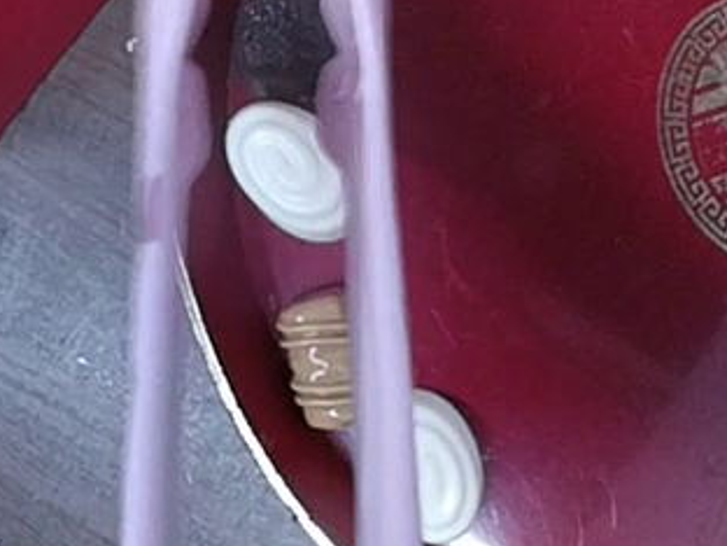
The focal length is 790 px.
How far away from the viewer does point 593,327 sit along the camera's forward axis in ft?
0.621

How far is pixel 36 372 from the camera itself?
208mm

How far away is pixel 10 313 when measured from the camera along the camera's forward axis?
0.208m

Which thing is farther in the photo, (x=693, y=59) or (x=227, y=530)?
(x=227, y=530)

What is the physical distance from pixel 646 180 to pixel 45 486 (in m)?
0.184

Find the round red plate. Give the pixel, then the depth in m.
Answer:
[618,346], 0.189 m

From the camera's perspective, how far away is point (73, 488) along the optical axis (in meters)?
0.209

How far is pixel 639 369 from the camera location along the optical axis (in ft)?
0.618

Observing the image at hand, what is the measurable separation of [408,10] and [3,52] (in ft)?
0.330

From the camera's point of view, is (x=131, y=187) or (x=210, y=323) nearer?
(x=210, y=323)

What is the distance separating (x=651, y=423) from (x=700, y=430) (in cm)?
1.4

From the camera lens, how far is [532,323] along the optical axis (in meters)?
0.191

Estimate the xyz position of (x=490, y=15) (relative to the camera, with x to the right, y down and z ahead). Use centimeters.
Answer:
(3.2, -6.3, 18.8)

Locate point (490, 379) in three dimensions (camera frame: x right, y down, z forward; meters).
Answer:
(0.032, 0.026, 0.193)

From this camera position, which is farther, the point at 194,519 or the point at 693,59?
the point at 194,519

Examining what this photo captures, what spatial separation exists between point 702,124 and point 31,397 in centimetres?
19.4

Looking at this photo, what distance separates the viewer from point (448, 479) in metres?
0.183

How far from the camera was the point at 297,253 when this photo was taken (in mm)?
194
